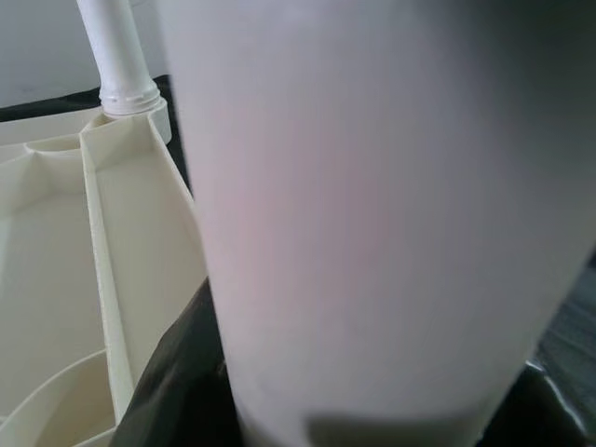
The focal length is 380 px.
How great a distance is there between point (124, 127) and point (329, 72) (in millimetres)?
315

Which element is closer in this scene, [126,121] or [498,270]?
[498,270]

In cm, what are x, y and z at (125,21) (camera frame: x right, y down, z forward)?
(-13.4, -15.3, 29.0)

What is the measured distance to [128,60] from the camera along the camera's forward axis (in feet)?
0.982

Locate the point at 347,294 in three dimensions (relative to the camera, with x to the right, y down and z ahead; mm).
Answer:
(7, 10, 50)

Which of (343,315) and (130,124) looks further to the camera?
(130,124)

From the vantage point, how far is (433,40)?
0.120 ft

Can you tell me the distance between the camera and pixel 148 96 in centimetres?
31.5

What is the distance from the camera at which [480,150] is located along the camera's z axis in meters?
0.041

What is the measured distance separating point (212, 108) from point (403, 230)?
0.096 feet

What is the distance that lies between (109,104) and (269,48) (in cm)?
31.9

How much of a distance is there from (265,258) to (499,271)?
0.031 meters

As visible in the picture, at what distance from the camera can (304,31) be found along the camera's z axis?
3.9 centimetres

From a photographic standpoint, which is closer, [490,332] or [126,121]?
[490,332]

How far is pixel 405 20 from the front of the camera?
0.036 m

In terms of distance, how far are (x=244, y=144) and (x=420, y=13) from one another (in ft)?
0.080

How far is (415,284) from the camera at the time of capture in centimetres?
4.8

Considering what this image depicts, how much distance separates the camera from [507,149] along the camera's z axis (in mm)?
41

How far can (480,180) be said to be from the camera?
4.2 centimetres

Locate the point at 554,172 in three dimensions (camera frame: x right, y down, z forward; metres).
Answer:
(0.029, -0.005, 0.042)
